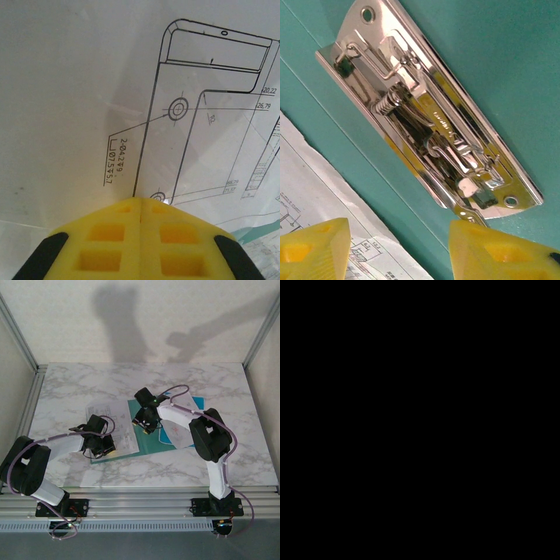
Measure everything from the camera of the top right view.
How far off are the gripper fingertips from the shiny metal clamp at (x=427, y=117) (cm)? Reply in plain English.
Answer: The shiny metal clamp at (x=427, y=117) sits 4.7 centimetres from the gripper's fingertips.
